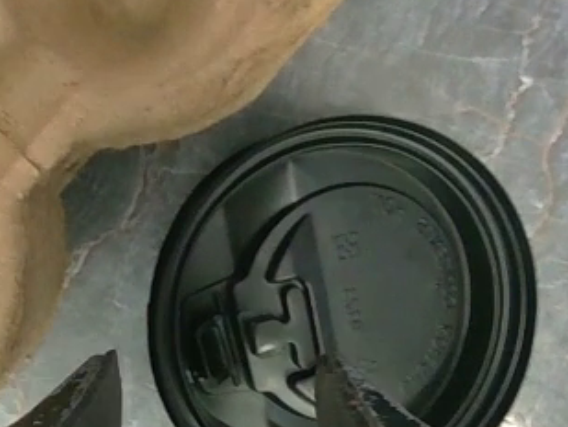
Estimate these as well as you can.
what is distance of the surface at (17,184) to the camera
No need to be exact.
13 centimetres.
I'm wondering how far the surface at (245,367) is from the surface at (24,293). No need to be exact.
7 centimetres.
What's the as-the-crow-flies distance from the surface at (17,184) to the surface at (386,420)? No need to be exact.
7 centimetres.
